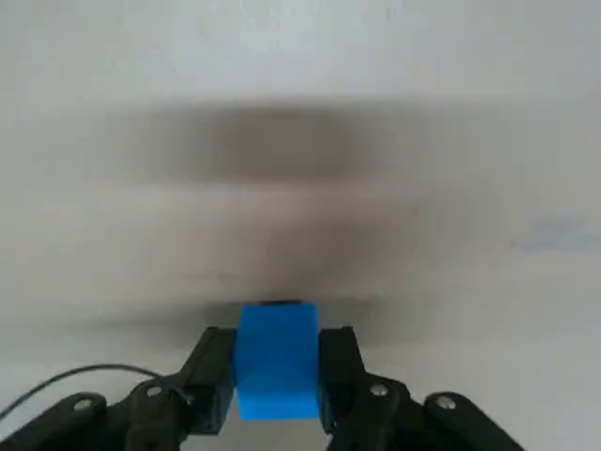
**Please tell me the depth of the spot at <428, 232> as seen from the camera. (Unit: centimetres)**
About 16.7 centimetres.

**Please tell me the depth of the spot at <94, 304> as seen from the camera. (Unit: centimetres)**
About 17.7 centimetres.

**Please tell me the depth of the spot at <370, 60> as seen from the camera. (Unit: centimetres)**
About 13.9 centimetres.

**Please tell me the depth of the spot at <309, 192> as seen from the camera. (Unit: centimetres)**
About 15.8 centimetres.

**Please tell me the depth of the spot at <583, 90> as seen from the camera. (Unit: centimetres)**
About 14.5 centimetres.

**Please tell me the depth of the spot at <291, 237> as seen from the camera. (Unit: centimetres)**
About 16.6 centimetres.

